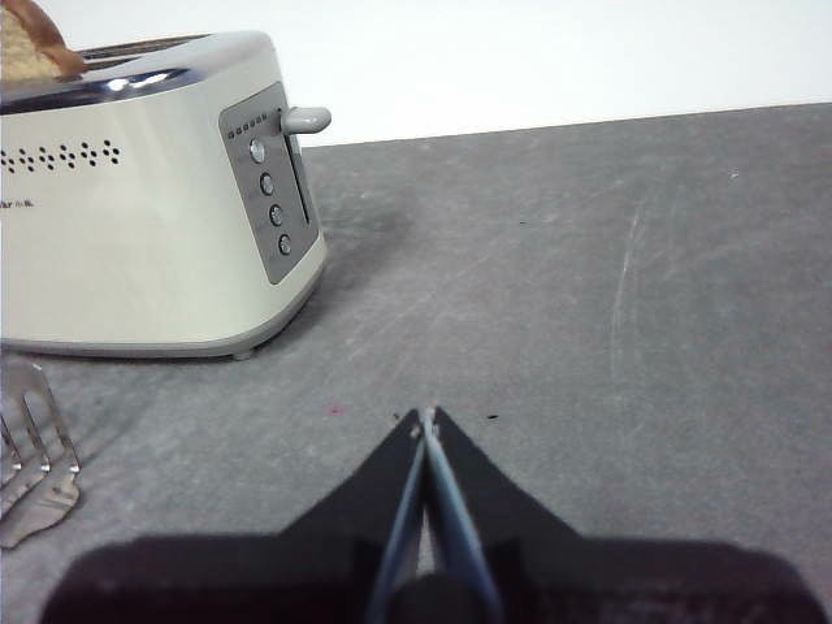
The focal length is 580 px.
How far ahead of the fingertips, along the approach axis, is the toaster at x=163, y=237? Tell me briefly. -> About 220 millimetres, forward only.
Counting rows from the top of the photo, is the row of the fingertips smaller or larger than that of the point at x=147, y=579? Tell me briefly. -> The row number is smaller for the fingertips.
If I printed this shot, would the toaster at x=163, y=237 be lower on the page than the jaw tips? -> No.
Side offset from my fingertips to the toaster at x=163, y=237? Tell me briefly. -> 148 millimetres to the left, approximately.
